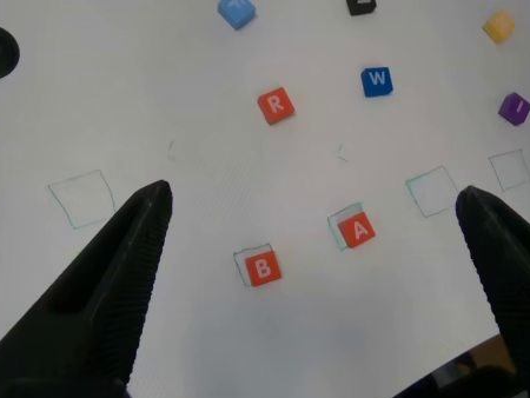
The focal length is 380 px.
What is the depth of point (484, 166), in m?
0.47
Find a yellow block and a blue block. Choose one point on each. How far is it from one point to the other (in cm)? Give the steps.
Yellow block: at (498, 27), depth: about 48.7 cm
Blue block: at (376, 75), depth: about 43.8 cm
Offset in the image plane: about 19.0 cm
Depth offset = 48.7 - 43.8 = 4.9 cm
Straight-line distance = sqrt(offset in the image plane^2 + depth offset^2) = sqrt(19.0^2 + 4.9^2) = 19.6 cm
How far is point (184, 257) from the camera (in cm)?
38.1
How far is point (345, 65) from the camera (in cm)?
44.9
